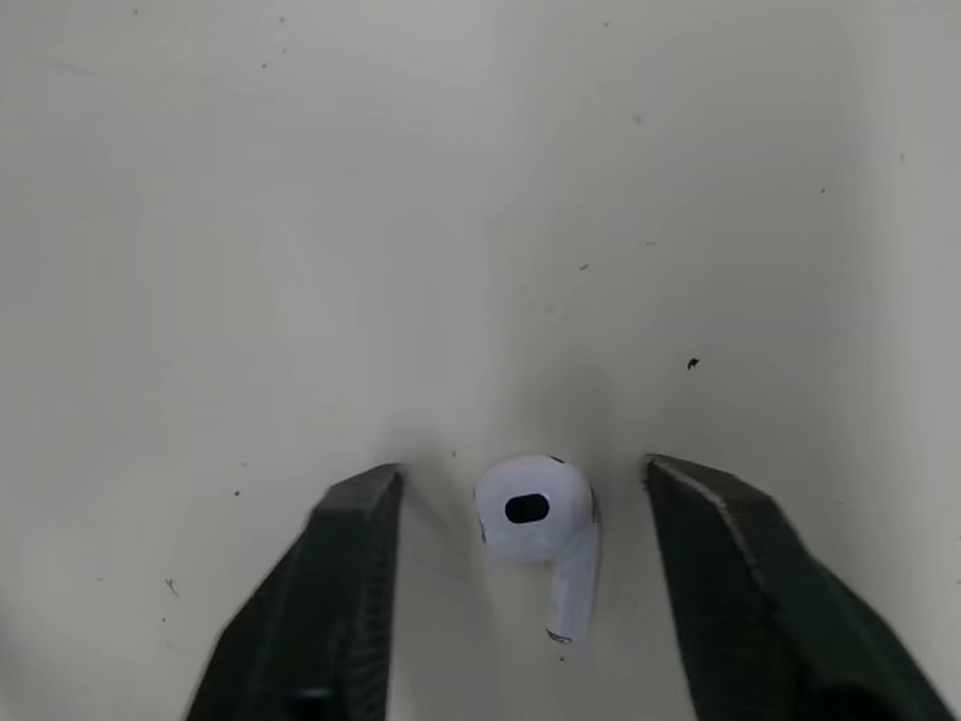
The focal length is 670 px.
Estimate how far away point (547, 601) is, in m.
0.108
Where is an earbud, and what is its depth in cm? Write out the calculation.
Location: (533, 499)
Opposite edges: (503, 560), (598, 536)
Size in the image = √((598 - 503)² + (560 - 536)²) = 98 px
True size ≈ 1.5 cm
Depth = focal length · true size / size in the image = 670 · 1.5 / 98 = 10.3 cm
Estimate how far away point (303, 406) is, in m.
0.105
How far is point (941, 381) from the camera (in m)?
0.099
